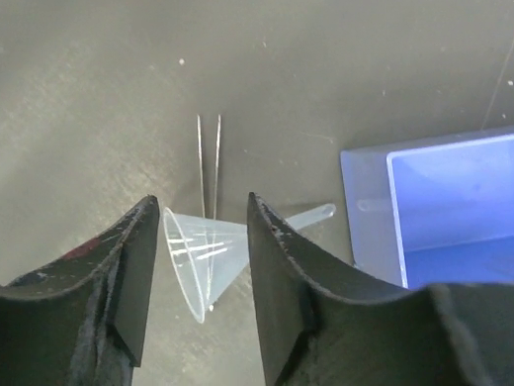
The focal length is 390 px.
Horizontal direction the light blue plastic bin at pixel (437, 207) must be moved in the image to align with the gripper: left.
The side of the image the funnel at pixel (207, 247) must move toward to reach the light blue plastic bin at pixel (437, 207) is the right.
